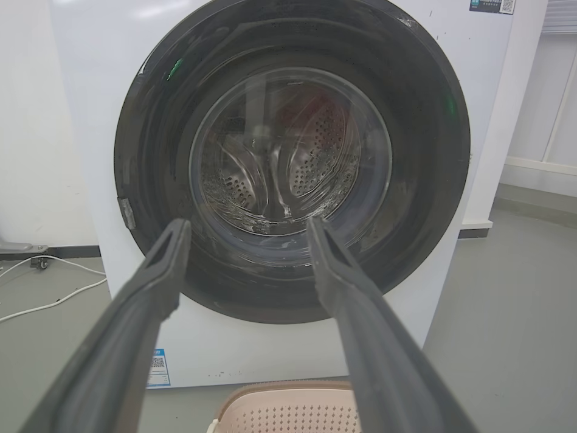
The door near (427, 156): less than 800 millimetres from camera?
yes

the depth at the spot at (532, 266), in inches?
45.3 inches

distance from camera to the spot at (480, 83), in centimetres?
44.3 centimetres

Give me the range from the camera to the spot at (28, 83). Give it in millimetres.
784 millimetres

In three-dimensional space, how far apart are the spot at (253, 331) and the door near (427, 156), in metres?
0.423 metres

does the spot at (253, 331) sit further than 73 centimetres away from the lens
no

